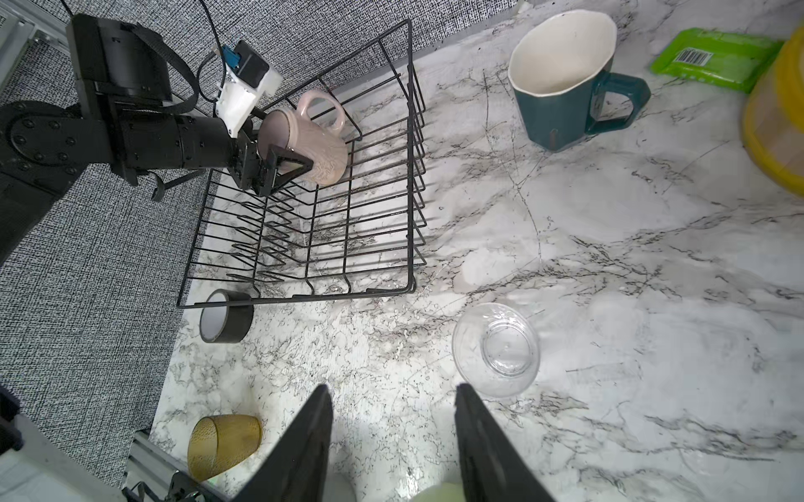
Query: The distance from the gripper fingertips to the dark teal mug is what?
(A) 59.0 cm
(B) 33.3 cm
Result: B
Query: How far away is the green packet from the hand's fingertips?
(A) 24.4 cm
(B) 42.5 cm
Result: B
